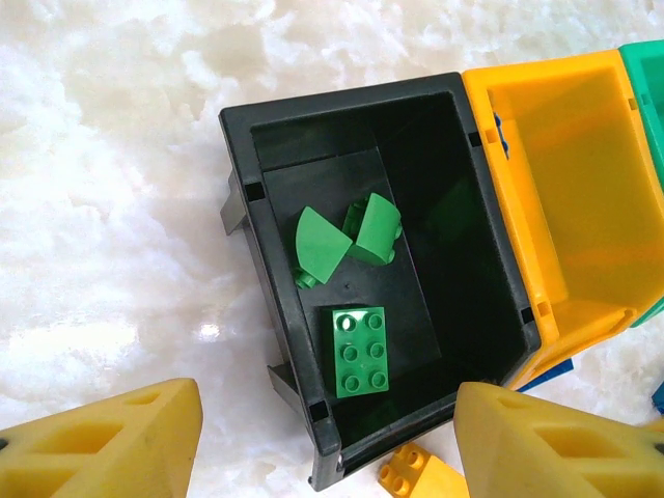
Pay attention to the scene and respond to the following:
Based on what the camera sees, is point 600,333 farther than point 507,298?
Yes

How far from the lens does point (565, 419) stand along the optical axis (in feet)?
0.235

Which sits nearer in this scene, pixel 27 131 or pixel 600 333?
pixel 27 131

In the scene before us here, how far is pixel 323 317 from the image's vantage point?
240 millimetres

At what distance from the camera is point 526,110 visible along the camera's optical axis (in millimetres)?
274

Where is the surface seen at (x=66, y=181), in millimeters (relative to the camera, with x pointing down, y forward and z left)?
(-37, 208, 133)

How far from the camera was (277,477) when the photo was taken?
228 millimetres

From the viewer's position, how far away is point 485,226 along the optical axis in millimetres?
199

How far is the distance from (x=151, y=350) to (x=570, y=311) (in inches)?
10.76

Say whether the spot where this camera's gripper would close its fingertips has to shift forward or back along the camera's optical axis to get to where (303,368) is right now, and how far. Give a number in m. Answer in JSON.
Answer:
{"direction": "forward", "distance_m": 0.065}

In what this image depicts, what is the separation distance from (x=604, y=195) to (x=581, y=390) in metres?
0.150

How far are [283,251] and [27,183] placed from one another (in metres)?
0.143

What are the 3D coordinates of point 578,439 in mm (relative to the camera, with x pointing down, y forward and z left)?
(33, 71, -44)

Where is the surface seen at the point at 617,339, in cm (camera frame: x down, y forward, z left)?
(7.0, 32.5, -23.6)

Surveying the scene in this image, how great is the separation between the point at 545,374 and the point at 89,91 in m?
0.326

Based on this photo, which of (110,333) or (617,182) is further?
(617,182)

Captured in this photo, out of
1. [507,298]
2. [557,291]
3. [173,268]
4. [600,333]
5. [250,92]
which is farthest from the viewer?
[557,291]

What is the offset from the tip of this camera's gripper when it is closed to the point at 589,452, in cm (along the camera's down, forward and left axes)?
(0.0, -2.4, -4.5)

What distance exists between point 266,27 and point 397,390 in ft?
0.775

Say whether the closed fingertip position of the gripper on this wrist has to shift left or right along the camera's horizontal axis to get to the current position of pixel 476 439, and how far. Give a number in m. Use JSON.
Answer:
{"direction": "right", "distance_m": 0.030}

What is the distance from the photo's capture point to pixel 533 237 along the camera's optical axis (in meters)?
0.301

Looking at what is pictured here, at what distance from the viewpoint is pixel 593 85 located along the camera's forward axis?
0.248 m

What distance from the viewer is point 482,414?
0.261 feet

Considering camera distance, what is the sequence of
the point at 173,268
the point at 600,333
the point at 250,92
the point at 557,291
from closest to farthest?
the point at 173,268 → the point at 250,92 → the point at 600,333 → the point at 557,291

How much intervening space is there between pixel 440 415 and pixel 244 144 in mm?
173

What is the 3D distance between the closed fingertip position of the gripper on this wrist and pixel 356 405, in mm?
156

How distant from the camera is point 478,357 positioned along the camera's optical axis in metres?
0.232
